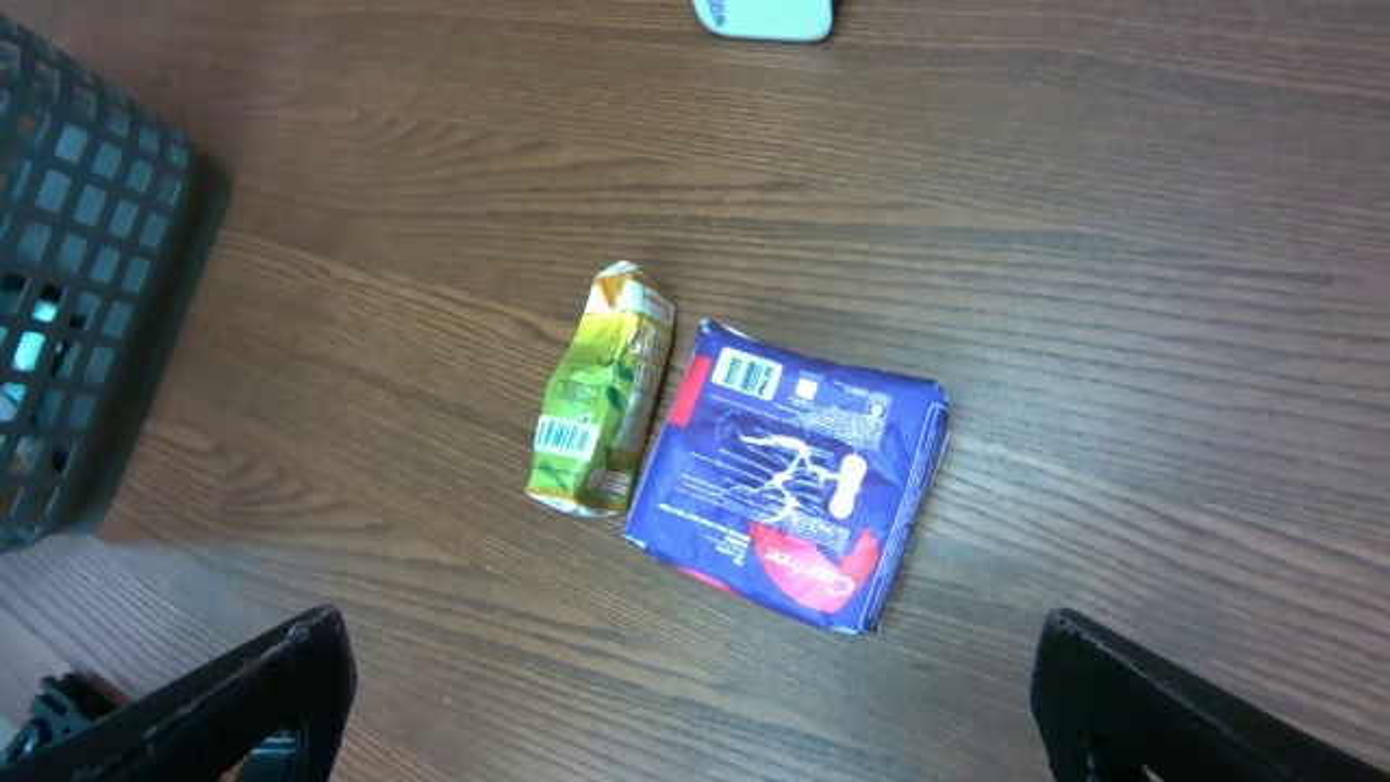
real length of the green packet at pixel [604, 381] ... 14.0 cm
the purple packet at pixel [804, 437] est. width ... 12.5 cm
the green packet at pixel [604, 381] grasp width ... 5.8 cm
